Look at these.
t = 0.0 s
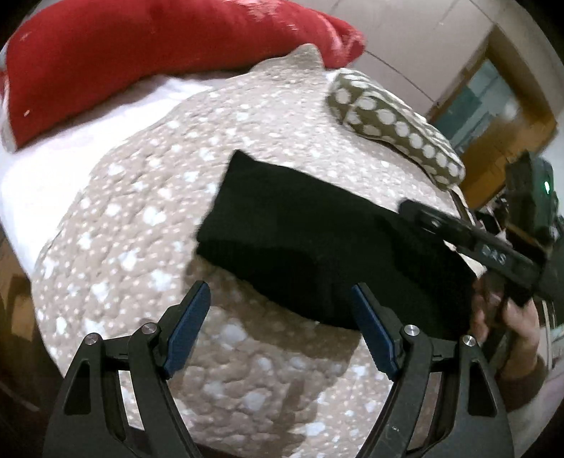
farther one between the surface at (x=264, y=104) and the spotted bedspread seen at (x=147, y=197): The surface at (x=264, y=104).
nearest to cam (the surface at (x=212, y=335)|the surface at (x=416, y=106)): The surface at (x=212, y=335).
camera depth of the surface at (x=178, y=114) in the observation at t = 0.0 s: 0.215 m.
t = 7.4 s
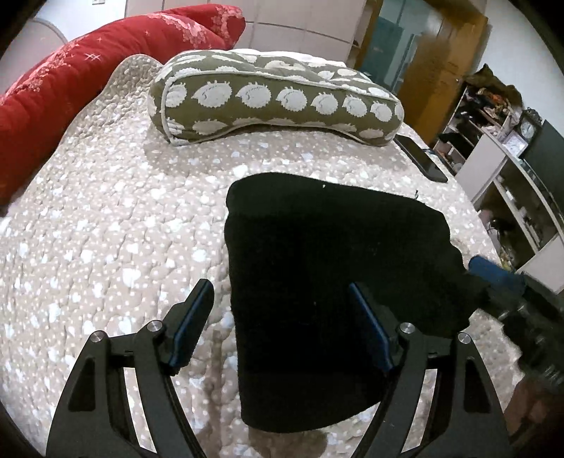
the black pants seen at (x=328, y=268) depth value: 0.125 m.
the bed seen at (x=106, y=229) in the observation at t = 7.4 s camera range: 0.158 m.
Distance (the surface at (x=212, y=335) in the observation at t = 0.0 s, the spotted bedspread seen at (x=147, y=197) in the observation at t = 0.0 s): 0.112 m.
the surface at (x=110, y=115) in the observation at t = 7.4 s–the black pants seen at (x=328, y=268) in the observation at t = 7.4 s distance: 0.433 m.
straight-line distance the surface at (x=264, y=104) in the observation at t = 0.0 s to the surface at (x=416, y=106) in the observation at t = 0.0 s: 2.128 m.
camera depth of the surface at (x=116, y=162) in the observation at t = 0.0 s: 0.143 m.
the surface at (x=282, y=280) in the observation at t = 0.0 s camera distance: 0.147 m.
